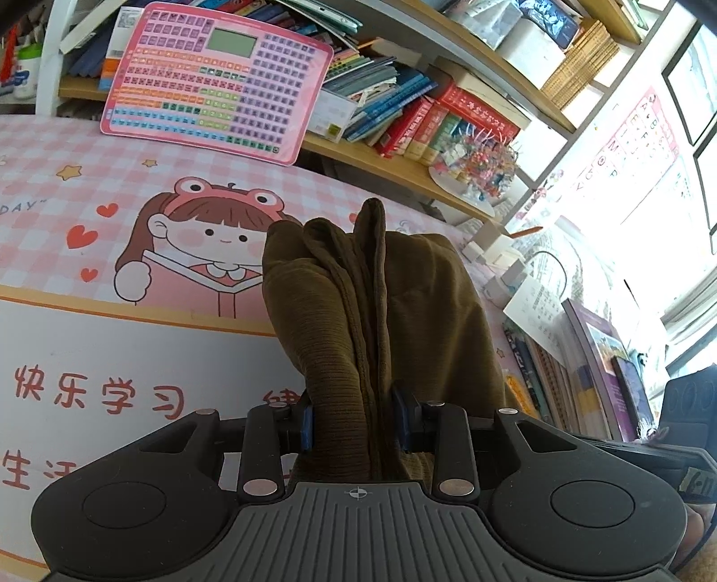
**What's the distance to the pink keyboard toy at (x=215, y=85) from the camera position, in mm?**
Maybe 359 millimetres.

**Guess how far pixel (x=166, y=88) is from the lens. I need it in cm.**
32.7 centimetres or so.

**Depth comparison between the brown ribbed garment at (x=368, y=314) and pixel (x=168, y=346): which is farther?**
That would be pixel (x=168, y=346).

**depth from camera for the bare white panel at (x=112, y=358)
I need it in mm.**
185 millimetres from the camera.

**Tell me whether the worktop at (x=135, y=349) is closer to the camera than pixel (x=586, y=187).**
Yes

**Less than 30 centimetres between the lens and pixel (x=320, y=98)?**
No

